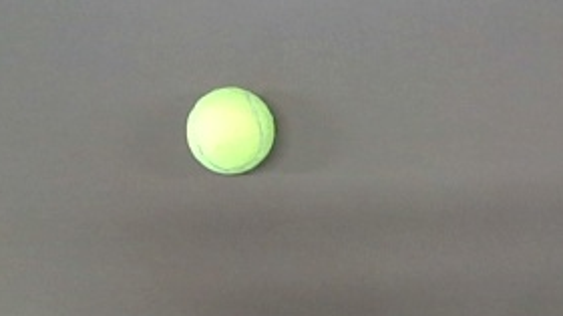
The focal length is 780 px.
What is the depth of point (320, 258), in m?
0.652
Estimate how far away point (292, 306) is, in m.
0.661
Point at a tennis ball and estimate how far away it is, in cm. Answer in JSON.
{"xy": [230, 123], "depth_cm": 58.3}
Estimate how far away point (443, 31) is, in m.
0.614
